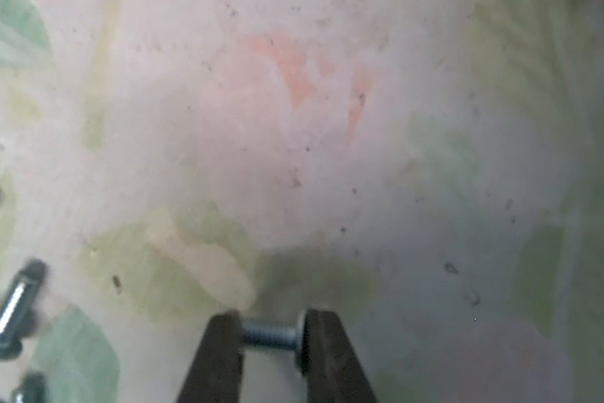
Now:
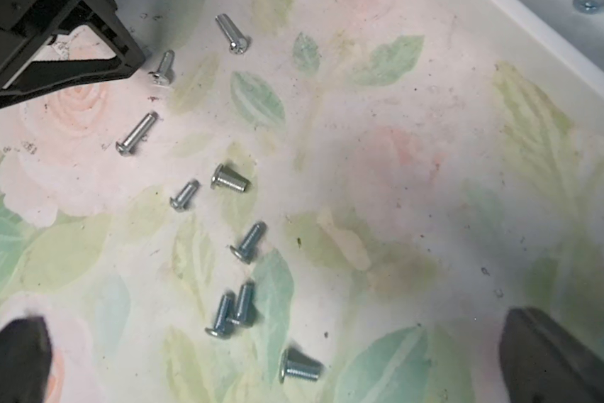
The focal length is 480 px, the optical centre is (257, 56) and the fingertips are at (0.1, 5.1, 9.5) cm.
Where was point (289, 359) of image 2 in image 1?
out of view
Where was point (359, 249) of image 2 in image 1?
[233, 273]
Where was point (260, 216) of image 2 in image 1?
[30, 249]
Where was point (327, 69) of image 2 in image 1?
out of view
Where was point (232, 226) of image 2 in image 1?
out of view
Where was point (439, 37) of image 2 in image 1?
out of view
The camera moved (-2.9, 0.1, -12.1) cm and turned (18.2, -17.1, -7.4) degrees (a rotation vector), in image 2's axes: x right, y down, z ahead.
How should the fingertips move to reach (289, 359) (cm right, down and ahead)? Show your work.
In image 1: out of view, so can't triangulate
Depth by eye ~ 20.3 cm
Right of the camera ~ 1.3 cm
Down from the camera ~ 11.9 cm
Offset = (right, down, depth) - fingertips = (1.3, 11.9, 20.3) - (0.1, 5.1, 9.5) = (1.2, 6.8, 10.8) cm
Would closing now pinch that exact spot? no
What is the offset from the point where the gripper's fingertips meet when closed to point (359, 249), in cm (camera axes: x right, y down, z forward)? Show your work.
In image 1: (233, 273)
Lens distortion: small
Corrected for the turn = (233, 273) rotated by (-18.2, 17.1, 7.4) degrees = (344, 509)
Disparity in y = 509 - 249 = 260 px
Pixels from centre = 509 - 56 = 453 px
Depth = (focal length * move down - pixels from centre * move ahead) / disparity = (480 * 0.1 - 453 * (-12.1)) / 260 = (48 - (-5481.3)) / 260 = 5529.3 / 260 = 21.3 cm
Right of the camera ~ 4.5 cm
Down from the camera ~ 8.0 cm
Offset = (right, down, depth) - fingertips = (4.5, 8.0, 21.3) - (0.1, 5.1, 9.5) = (4.4, 2.9, 11.8) cm
Would closing now pinch that exact spot? no
